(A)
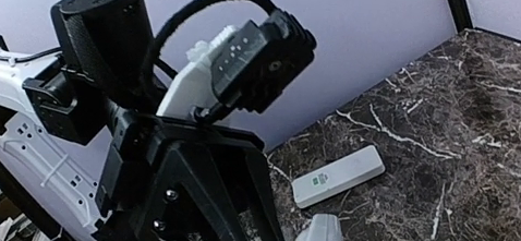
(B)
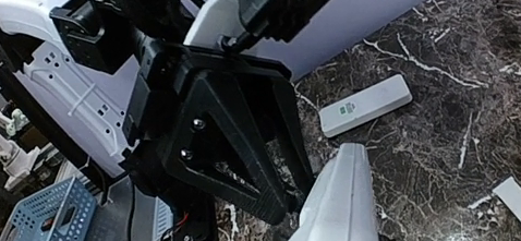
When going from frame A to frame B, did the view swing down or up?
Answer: down
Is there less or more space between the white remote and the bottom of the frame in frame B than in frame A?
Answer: more
